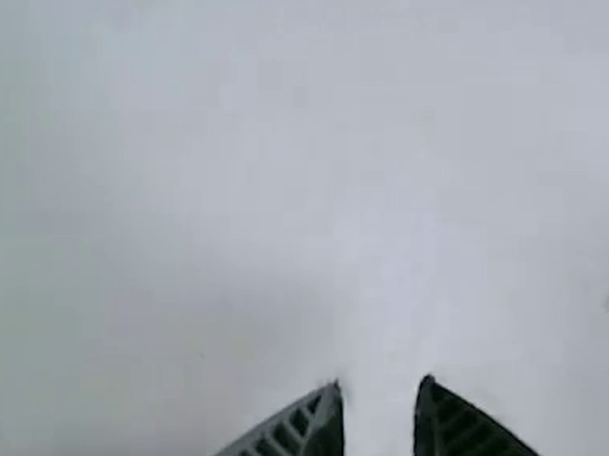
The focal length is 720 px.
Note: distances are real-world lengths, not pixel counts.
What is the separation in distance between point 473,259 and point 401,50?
73 mm

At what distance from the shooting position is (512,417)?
0.175 metres

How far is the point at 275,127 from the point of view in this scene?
0.685 feet

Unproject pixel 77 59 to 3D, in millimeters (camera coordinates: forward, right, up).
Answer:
(213, -63, 47)

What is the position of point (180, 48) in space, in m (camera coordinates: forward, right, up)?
(0.219, -0.036, 0.052)

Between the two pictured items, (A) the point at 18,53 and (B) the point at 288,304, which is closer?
(B) the point at 288,304

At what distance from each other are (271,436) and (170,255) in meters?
0.082

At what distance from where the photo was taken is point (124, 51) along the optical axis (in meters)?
0.216

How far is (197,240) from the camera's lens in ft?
0.624

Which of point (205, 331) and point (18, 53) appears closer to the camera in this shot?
point (205, 331)

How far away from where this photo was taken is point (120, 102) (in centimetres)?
20.8

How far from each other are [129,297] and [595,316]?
0.123 meters

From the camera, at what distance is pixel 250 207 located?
19.6cm

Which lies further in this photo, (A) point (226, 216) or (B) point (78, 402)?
(A) point (226, 216)

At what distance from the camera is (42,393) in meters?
0.169

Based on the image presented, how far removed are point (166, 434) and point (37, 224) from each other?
0.207ft

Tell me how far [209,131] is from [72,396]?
8.0 cm

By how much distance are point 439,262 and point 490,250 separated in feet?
0.051

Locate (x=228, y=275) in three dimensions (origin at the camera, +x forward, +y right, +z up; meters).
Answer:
(0.186, -0.019, -0.012)

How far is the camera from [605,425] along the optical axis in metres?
0.176

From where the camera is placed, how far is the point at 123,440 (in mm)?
166
